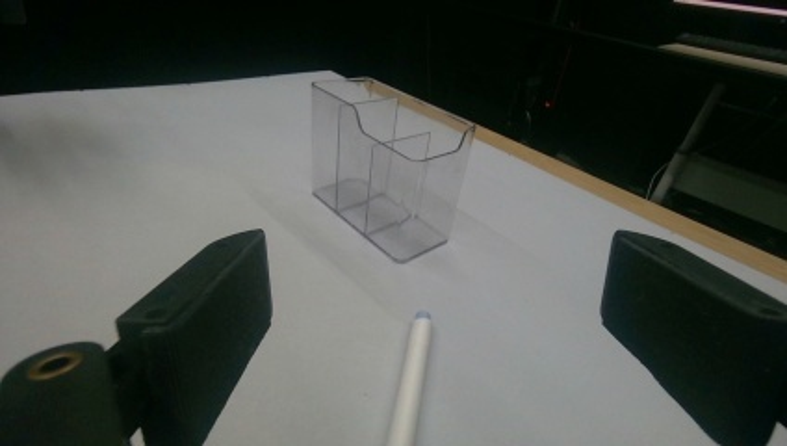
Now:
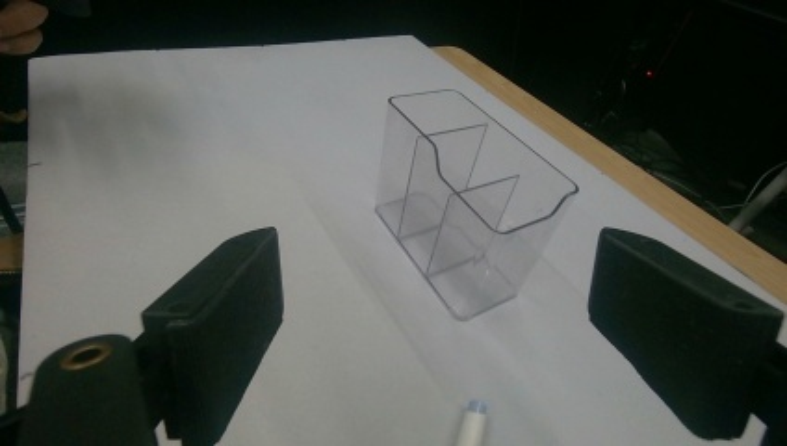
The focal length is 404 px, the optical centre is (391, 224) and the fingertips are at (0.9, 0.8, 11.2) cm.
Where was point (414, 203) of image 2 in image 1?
[346, 186]
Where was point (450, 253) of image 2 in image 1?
[382, 215]
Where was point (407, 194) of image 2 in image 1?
[338, 178]
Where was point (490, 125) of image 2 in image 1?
[402, 98]
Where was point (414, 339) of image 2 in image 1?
[361, 281]
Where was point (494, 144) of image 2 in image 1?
[407, 113]
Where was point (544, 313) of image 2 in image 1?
[474, 252]
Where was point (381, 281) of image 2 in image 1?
[325, 245]
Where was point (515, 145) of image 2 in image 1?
[423, 107]
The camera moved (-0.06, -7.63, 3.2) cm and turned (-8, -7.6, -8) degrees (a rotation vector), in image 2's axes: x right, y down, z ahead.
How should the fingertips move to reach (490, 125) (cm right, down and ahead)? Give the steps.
Same point in image 1: (402, 98)
Lens distortion: small
Corrected for the turn = (402, 98) rotated by (8, 7.6, 8) degrees = (481, 37)
Disparity in y = 37 − 125 = -88 px
Pixels from centre = 37 − 224 = -187 px
Depth = (focal length × move down − pixels from centre × move ahead) / disparity = (404 × (-7.63) − (-187) × 3.2) / (-88) = (-3082.52 − (-598.4)) / (-88) = -2484.12 / (-88) = 28.2 cm
Right of the camera = (x − centre x) × depth / focal length = (490 − 391) × 28.2 / 404 = 6.9 cm
Down from the camera = (y − centre y) × depth / focal length = (125 − 224) × 28.2 / 404 = -6.9 cm
Offset = (right, down, depth) − fingertips = (6.9, -6.9, 28.2) − (0.9, 0.8, 11.2) = (6.0, -7.7, 17.0) cm
Between the fingers? no
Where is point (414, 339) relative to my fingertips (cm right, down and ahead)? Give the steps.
Same point in image 1: (361, 281)
Lens distortion: small
Corrected for the turn = (361, 281) rotated by (8, 7.6, 8) degrees = (411, 223)
Disparity in y = 223 − 339 = -116 px
Pixels from centre = 223 − 224 = -1 px
Depth = (focal length × move down − pixels from centre × move ahead) / disparity = (404 × (-7.63) − (-1) × 3.2) / (-116) = (-3082.52 − (-3.2)) / (-116) = -3079.32 / (-116) = 26.5 cm
Right of the camera = (x − centre x) × depth / focal length = (414 − 391) × 26.5 / 404 = 1.5 cm
Down from the camera = (y − centre y) × depth / focal length = (339 − 224) × 26.5 / 404 = 7.5 cm
Offset = (right, down, depth) − fingertips = (1.5, 7.5, 26.5) − (0.9, 0.8, 11.2) = (0.6, 6.7, 15.3) cm
Between the fingers? no
